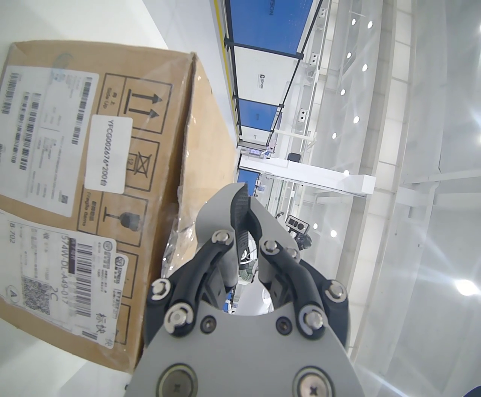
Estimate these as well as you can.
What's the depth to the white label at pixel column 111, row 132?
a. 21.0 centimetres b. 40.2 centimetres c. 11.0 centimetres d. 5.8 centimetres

c.

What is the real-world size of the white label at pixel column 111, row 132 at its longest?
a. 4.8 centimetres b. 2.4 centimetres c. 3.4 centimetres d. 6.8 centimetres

a.

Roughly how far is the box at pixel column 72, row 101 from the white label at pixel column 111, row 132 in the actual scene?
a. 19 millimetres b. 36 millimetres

b.

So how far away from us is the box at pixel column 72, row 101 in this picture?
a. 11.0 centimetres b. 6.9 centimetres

a.

